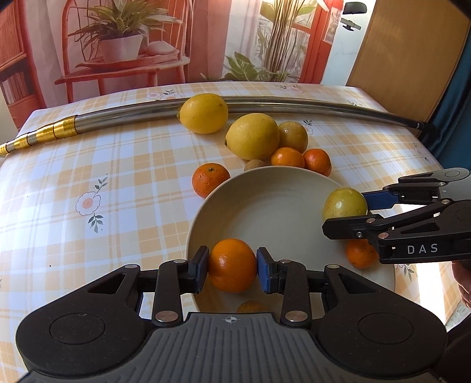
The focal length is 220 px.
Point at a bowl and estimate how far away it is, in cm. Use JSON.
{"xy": [270, 208], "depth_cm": 21.9}
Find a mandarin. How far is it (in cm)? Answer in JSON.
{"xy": [232, 261], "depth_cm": 13.4}
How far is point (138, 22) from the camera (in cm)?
44.1
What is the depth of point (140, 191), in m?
0.22
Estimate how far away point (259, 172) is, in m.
0.22
